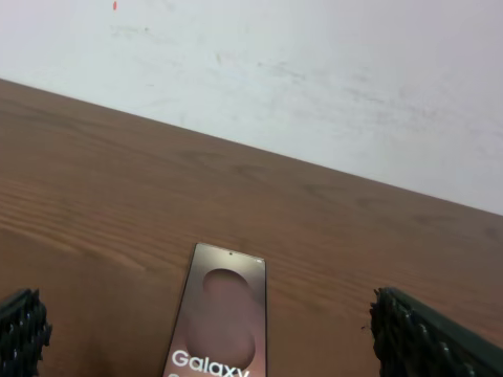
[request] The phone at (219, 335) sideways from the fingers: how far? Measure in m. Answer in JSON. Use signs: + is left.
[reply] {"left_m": -0.011}
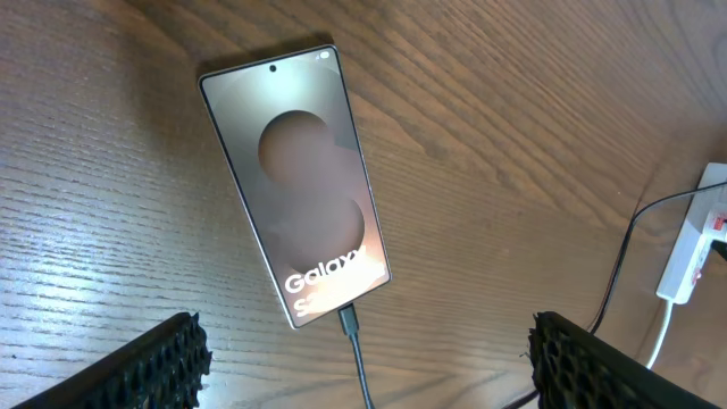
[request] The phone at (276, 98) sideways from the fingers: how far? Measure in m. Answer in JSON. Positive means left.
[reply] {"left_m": 0.047}
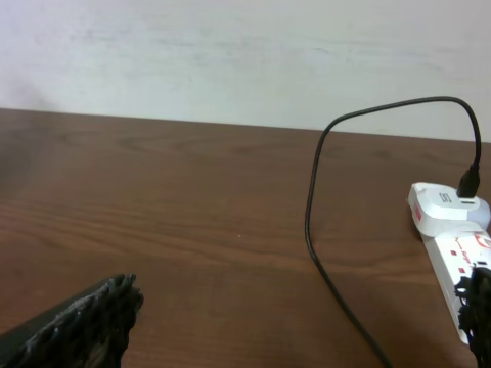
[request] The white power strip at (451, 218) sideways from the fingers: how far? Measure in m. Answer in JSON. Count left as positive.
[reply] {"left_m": -0.152}
